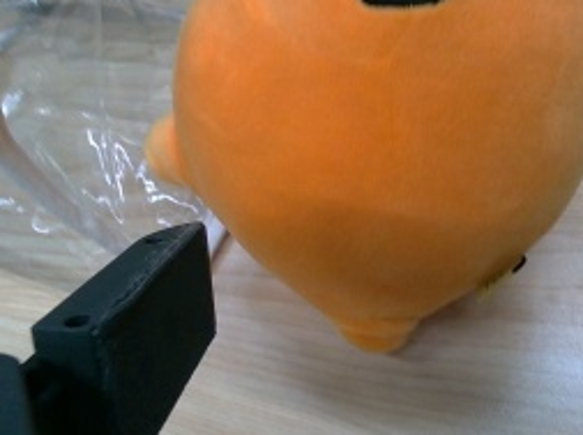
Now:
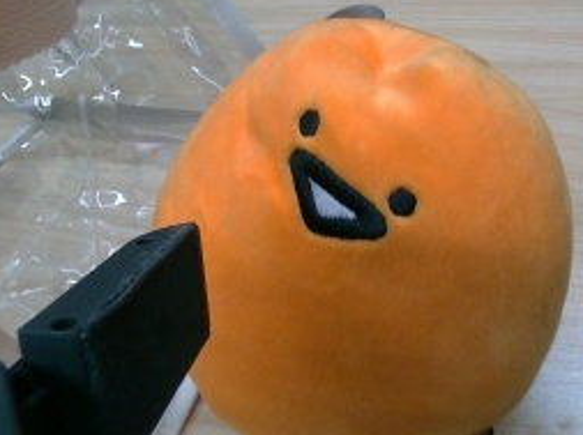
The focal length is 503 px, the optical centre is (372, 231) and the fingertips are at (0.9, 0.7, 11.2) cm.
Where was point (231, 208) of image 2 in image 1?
out of view
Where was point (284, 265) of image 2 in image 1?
[334, 42]
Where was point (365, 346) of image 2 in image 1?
[416, 126]
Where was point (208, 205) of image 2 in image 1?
out of view
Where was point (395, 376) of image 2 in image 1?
[442, 163]
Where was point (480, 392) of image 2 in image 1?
[531, 182]
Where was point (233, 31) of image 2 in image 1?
out of view
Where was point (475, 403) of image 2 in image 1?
[525, 195]
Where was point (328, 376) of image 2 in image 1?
[374, 165]
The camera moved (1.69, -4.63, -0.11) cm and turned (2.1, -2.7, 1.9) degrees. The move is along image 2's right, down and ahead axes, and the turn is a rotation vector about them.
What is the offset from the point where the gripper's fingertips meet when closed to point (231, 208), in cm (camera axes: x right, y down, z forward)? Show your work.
Same point in image 1: out of view, so can't triangulate
Estimated depth: about 12.4 cm
Right of the camera = (x - centre x) * depth / focal length = (231 - 372) * 12.4 / 503 = -3.5 cm
Down from the camera = (y - centre y) * depth / focal length = (208 - 231) * 12.4 / 503 = -0.6 cm
From the fingertips = (right, down, depth) - fingertips = (-3.5, -0.6, 12.4) - (0.9, 0.7, 11.2) = (-4.4, -1.3, 1.2) cm
If I closed now, would that point be between the fingertips? no
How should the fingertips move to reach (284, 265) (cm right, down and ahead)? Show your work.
Same point in image 1: (334, 42)
Lens distortion: small
With the camera's turn undone = (334, 42) rotated by (-2.1, 2.7, -1.9) degrees = (352, 64)
Parallax in y = 64 - 265 = -201 px
Pixels from centre = 64 - 231 = -167 px
Depth = (focal length * move down - pixels from centre * move ahead) / parallax = (503 * (-4.63) - (-167) * (-0.11)) / (-201) = (-2328.89 - 18.37) / (-201) = -2347.26 / (-201) = 11.7 cm
Right of the camera = (x - centre x) * depth / focal length = (284 - 372) * 11.7 / 503 = -2.0 cm
Down from the camera = (y - centre y) * depth / focal length = (265 - 231) * 11.7 / 503 = 0.8 cm
From the fingertips = (right, down, depth) - fingertips = (-2.0, 0.8, 11.7) - (0.9, 0.7, 11.2) = (-2.9, 0.1, 0.5) cm
If I closed now, would that point be between the fingertips? maybe
